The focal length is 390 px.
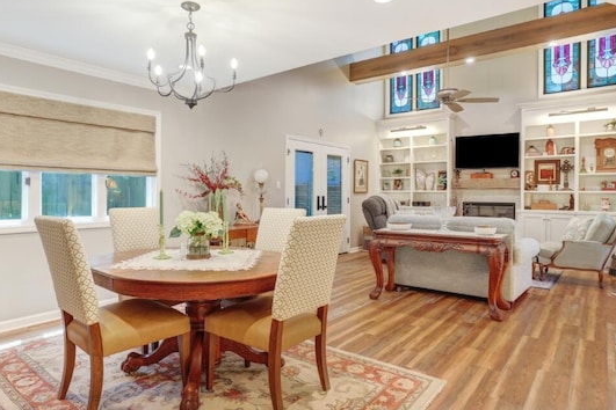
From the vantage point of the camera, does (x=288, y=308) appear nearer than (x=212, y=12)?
Yes

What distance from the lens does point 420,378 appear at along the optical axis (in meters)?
2.44

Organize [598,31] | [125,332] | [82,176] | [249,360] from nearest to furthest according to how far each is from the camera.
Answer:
[125,332]
[249,360]
[82,176]
[598,31]

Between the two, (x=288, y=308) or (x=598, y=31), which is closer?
(x=288, y=308)

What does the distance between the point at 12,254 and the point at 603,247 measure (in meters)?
6.15

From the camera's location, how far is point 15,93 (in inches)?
125

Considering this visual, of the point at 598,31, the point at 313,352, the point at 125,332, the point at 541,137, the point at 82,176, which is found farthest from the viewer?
the point at 541,137

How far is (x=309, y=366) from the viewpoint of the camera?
102 inches

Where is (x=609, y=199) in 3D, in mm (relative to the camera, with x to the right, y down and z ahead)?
(4752, -90, 6335)

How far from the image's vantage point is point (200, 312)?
2164 millimetres

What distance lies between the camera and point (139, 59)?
138 inches

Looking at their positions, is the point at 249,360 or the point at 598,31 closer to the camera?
the point at 249,360

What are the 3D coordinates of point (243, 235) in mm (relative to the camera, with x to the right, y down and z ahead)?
(-780, 364, 4590)

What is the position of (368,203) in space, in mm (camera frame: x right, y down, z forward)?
(937, -32, 6100)

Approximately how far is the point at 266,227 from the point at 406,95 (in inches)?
242

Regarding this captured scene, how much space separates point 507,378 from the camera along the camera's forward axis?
247 centimetres

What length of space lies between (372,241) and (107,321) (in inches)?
115

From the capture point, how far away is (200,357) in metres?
2.10

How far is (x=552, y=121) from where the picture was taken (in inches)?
264

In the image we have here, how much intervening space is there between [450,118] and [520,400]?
6279 millimetres

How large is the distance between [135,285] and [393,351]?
6.15ft

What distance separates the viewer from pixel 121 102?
12.8 feet

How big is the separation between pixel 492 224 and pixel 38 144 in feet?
14.2
